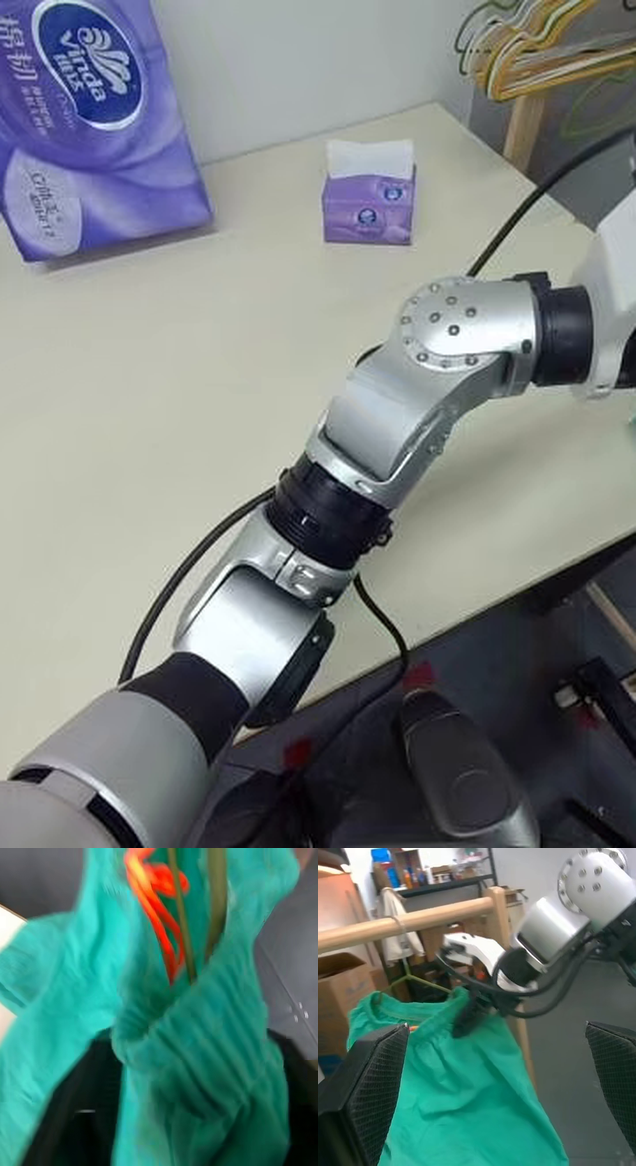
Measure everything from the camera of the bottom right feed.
> Could you work out the distance between the wooden rail at (x=343, y=937) and the teal-green shorts at (x=456, y=1079) in millimetres?
235
> Nearer to camera: the spot at (x=512, y=995), or the teal-green shorts at (x=456, y=1079)?
spot at (x=512, y=995)
> Relative to the spot at (x=630, y=1086), how far back does the wooden rail at (x=343, y=937) sit in millimetres?
260
> Is the distance from the camera to the spot at (x=499, y=1111) smaller than the distance from the camera to the spot at (x=595, y=1031)? (yes/no)
no
> If you stretched a string from the spot at (x=630, y=1086) straight to the spot at (x=345, y=941), how long would it be in millimetres?
356
